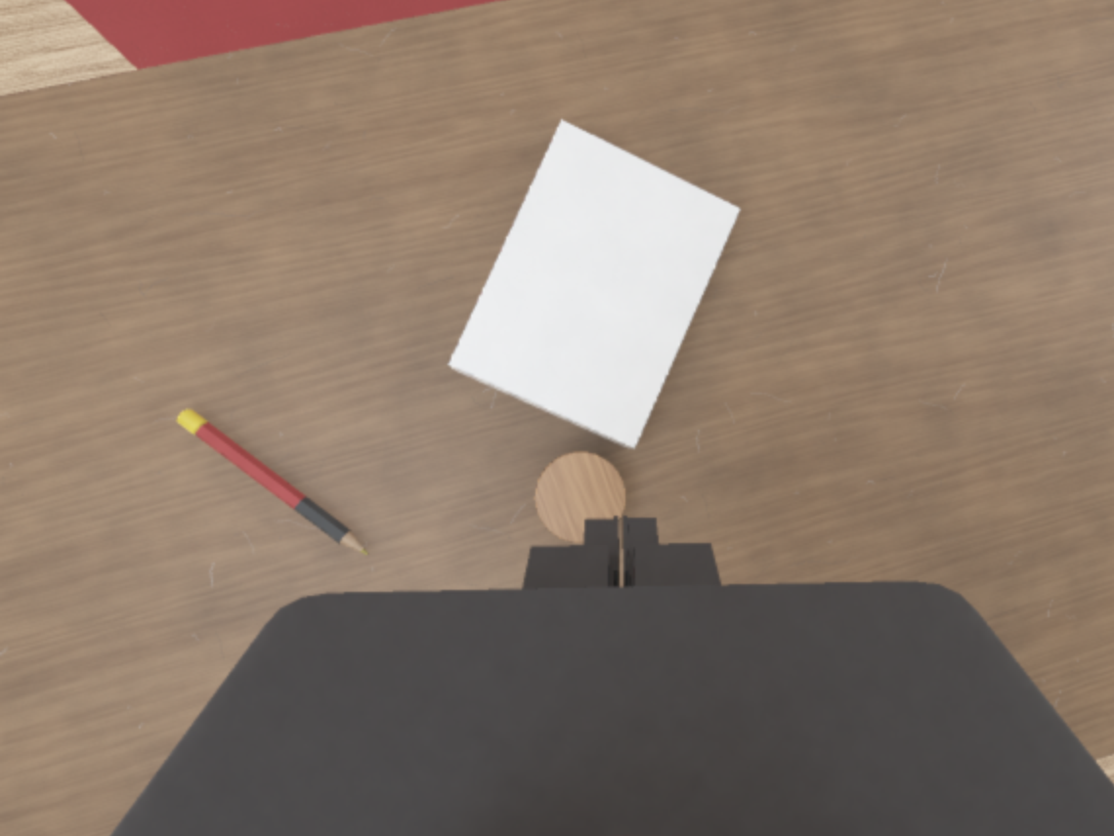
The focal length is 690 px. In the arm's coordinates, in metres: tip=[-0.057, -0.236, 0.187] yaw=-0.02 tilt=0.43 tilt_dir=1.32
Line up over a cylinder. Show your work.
Cylinder: pixel (577, 493)
Where the gripper would land: (579, 503)
Error right in the picture ≈ -0.001 m
Error up in the picture ≈ 0.006 m
Picture right, in the arm's axes = (cos(yaw), sin(yaw)) = (cos(-0.02), sin(-0.02)) = (1.000, -0.020)
Picture up, in the arm's axes = (-sin(yaw), cos(yaw)) = (0.020, 1.000)
Move = error right * picture right + error up * picture up = -0.001 * (1.000, -0.020) + 0.006 * (0.020, 1.000) = (-0.001, 0.006) m
Goal = tip + move = (-0.057, -0.236) + (-0.001, 0.006) = (-0.058, -0.230) m
Length of the move = sqrt((-0.001)^2 + 0.006^2) = 0.006 m
Already lined up (within 0.02 m)? 0.006 < 0.02, so yes
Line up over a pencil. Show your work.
Pencil: pixel (268, 479)
Where the gripper would land: (579, 503)
Error right in the picture ≈ -0.168 m
Error up in the picture ≈ 0.017 m
Picture right, in the arm's axes = (cos(yaw), sin(yaw)) = (cos(-0.02), sin(-0.02)) = (1.000, -0.020)
Picture up, in the arm's axes = (-sin(yaw), cos(yaw)) = (0.020, 1.000)
Move = error right * picture right + error up * picture up = -0.168 * (1.000, -0.020) + 0.017 * (0.020, 1.000) = (-0.168, 0.020) m
Goal = tip + move = (-0.057, -0.236) + (-0.168, 0.020) = (-0.225, -0.216) m
Length of the move = sqrt((-0.168)^2 + 0.020^2) = 0.169 m
Already lined up (within 0.02 m)? 0.169 >= 0.02, so no
